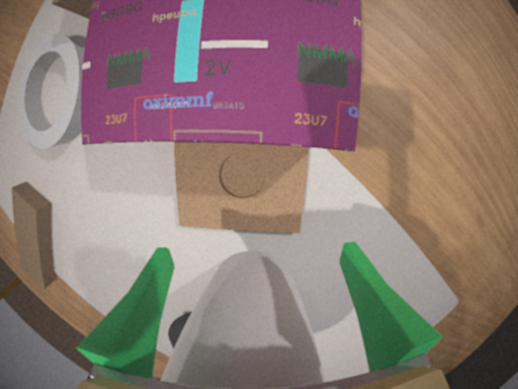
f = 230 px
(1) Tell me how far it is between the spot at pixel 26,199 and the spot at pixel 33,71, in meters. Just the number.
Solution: 0.139
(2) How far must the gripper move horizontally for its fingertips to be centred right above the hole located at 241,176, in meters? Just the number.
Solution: 0.030
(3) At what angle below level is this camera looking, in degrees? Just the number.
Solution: 71
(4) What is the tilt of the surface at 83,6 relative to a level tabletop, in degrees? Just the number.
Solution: 90
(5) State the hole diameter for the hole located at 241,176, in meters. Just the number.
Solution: 0.034
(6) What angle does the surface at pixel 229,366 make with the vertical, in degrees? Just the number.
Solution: 1
